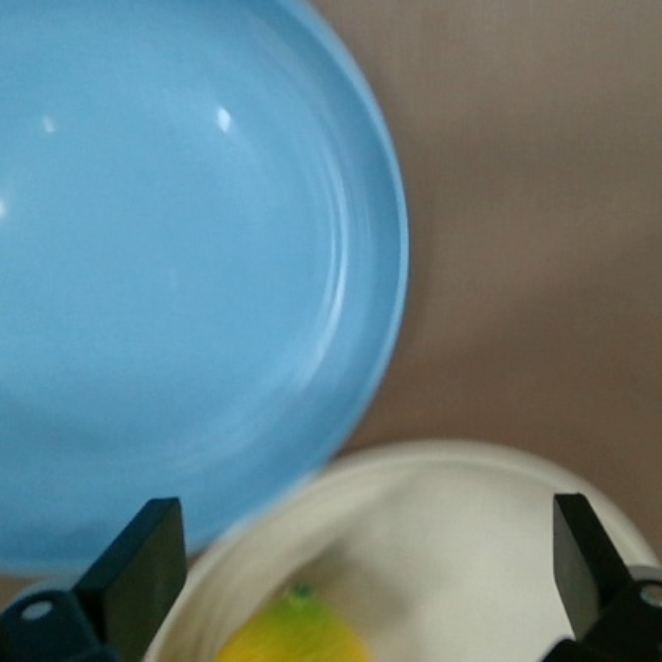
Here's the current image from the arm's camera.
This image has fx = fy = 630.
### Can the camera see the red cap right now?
no

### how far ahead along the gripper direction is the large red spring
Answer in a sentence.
I can't tell, because I don't see any large red spring.

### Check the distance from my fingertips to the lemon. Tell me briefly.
Around 73 mm to the lemon.

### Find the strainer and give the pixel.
This image doesn't seem to have a strainer in it.

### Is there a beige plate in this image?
yes

